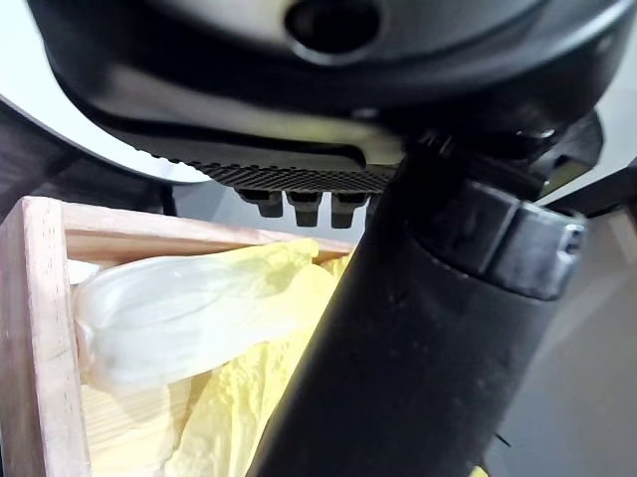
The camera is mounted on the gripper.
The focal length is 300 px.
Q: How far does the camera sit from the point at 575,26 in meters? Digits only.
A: 0.035
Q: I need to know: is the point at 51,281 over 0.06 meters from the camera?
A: Yes
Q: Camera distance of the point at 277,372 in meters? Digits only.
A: 0.223
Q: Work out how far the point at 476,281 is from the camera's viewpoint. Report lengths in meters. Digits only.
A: 0.047
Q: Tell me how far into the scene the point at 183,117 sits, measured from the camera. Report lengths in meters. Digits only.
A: 0.049
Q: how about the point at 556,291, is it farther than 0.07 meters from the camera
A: No
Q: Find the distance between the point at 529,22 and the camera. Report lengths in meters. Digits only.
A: 0.035
